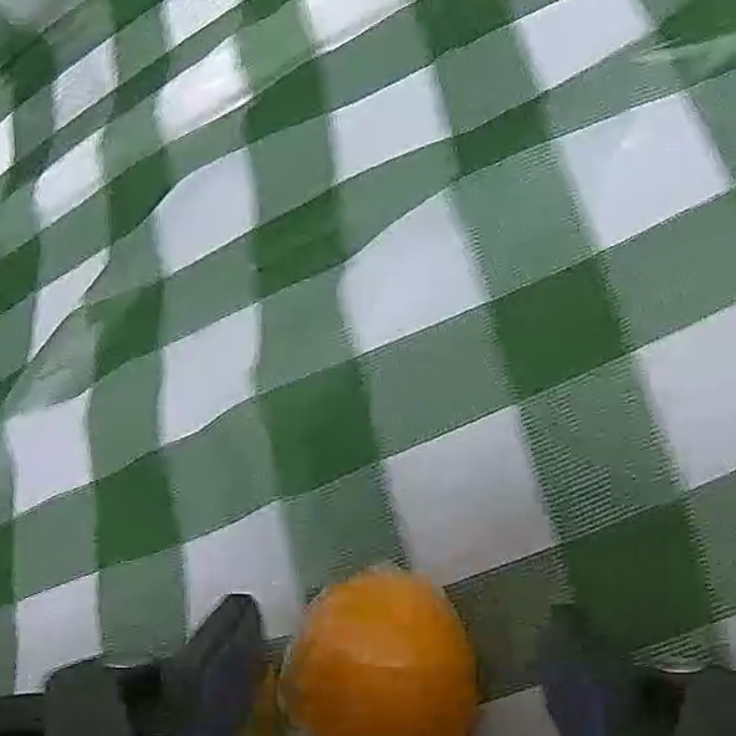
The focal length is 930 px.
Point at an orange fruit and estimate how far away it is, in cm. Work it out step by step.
Pixel: (382, 689)
Edge pixels: (284, 690), (475, 658)
Apparent size = sqrt((475 - 284)**2 + (690 - 658)**2) = 194 px
True size ~ 3.6 cm
Depth = focal length * true size / apparent size = 930 * 3.6 / 194 = 17.3 cm
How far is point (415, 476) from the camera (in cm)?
20.5
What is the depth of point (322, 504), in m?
0.21
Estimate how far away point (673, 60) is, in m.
0.21
